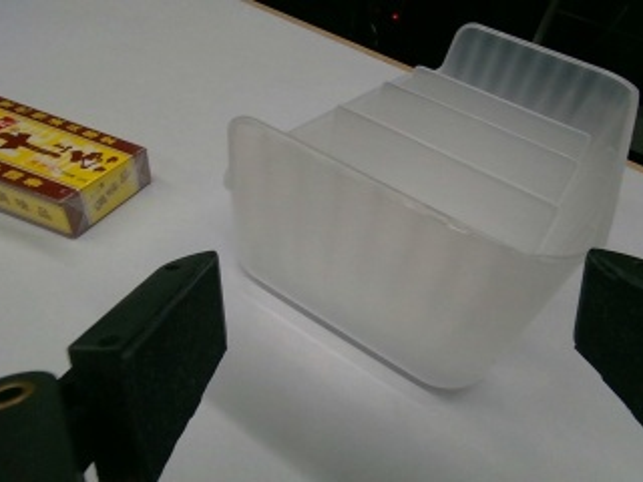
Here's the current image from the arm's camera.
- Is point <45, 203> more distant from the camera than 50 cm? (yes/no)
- no
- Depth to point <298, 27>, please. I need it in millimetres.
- Estimated at 519 mm.
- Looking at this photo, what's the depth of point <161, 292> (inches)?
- The depth is 3.0 in.
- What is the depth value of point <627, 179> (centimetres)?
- Somewhere near 36.4 cm.
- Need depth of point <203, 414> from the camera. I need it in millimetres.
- Its depth is about 167 mm.
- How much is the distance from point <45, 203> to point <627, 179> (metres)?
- roughly 0.429 m
